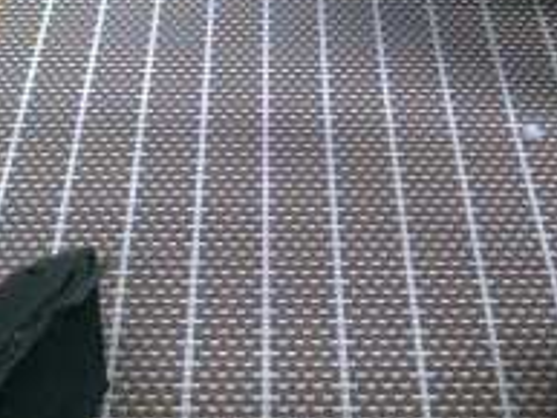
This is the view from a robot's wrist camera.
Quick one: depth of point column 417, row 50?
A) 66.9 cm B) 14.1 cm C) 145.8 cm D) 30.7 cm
B
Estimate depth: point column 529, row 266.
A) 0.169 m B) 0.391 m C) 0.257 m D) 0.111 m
D
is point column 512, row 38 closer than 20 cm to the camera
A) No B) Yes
B
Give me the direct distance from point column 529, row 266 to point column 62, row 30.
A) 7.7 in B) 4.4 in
B
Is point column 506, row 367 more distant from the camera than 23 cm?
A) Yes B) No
B
